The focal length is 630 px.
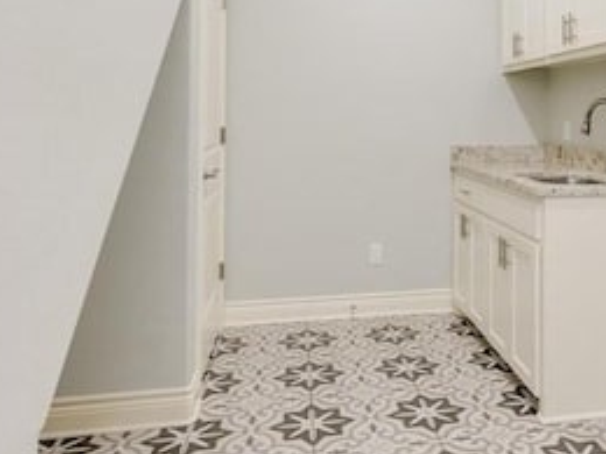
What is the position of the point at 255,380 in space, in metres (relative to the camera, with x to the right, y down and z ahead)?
(-0.17, 0.66, 3.14)

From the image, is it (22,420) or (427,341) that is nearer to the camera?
(22,420)

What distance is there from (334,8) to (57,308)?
9.57ft

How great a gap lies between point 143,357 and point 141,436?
282mm

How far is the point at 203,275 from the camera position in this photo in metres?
3.13

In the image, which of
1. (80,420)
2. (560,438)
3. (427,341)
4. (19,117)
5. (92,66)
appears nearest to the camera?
(19,117)

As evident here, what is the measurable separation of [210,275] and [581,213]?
74.3 inches

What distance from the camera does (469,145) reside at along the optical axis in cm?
380

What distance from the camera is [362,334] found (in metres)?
3.63

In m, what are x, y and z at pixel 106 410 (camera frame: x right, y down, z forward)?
(-0.70, 0.67, 2.85)

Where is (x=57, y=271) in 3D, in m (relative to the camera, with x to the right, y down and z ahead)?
(-0.38, 0.06, 1.18)

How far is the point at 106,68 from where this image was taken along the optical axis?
4.66 ft

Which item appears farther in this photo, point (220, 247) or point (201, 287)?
point (220, 247)

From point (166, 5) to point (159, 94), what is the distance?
0.62 m

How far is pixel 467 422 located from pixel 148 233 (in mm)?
1455

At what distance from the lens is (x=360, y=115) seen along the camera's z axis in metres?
3.79

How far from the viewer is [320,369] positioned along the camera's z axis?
320cm

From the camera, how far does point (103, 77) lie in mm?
1405

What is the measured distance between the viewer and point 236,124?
3.78 m

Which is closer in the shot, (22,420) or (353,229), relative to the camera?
(22,420)

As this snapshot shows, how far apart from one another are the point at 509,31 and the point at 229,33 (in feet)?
5.36

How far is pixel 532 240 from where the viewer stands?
99.1 inches

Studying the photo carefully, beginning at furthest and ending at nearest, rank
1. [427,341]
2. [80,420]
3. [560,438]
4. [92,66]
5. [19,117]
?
[427,341] → [80,420] → [560,438] → [92,66] → [19,117]
